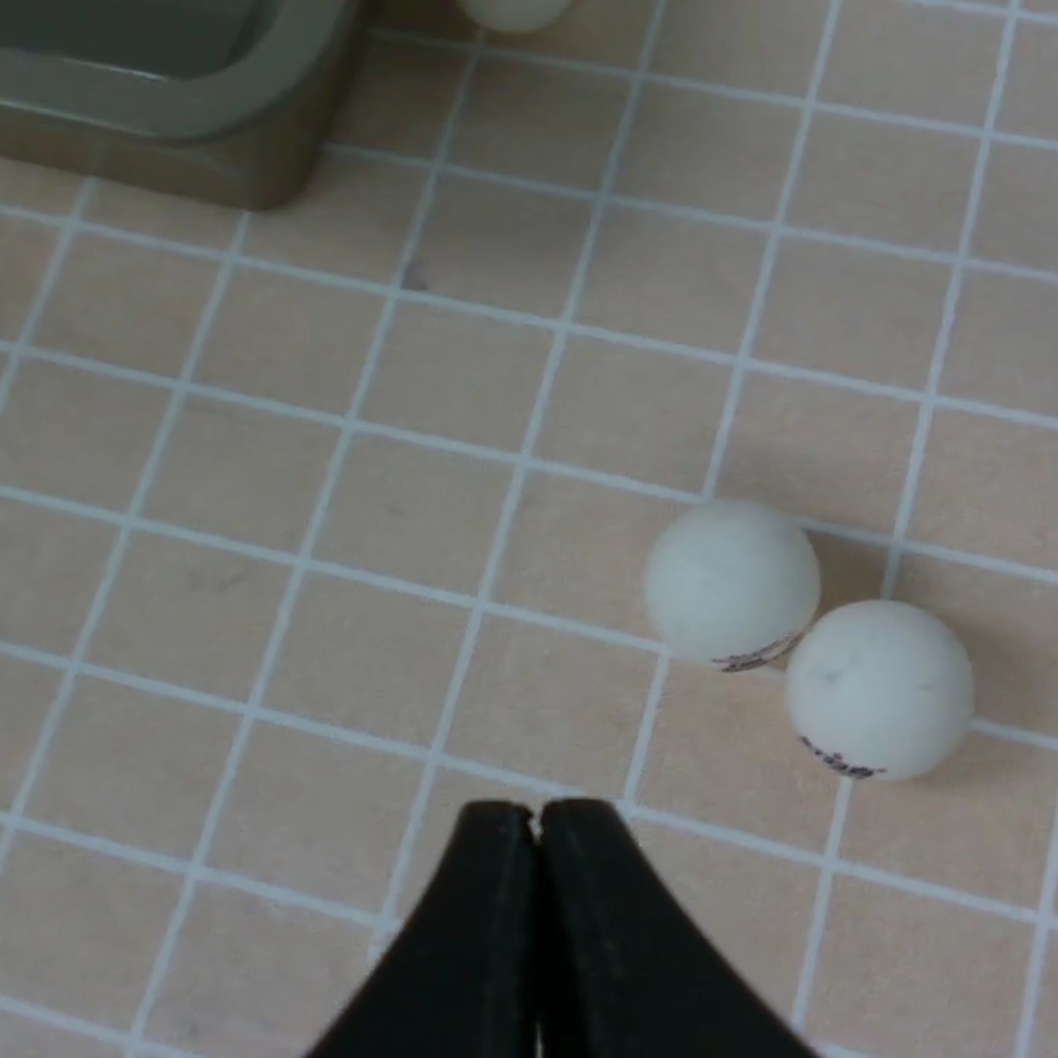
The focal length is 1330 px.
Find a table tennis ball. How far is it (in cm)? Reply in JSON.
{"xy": [877, 666], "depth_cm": 28.0}
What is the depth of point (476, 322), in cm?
35.5
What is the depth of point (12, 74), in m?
0.284
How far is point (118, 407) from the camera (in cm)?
35.7
